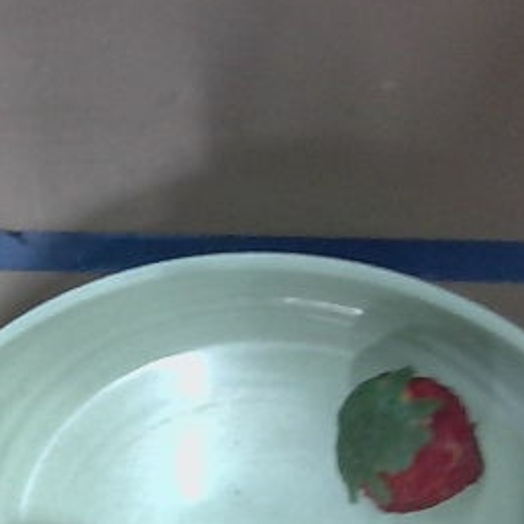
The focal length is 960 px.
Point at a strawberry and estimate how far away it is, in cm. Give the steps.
Pixel: (408, 443)
Endpoints: (381, 374), (425, 505)
Size in the image = √((425 − 381)² + (505 − 374)²) = 138 px
Physical size ≈ 3.0 cm
Distance from the camera = focal length × physical size ÷ size in the image = 960 × 3.0 ÷ 138 = 20.9 cm
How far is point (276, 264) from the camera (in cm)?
18.9
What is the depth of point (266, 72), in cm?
19.7
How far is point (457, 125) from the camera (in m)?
0.198
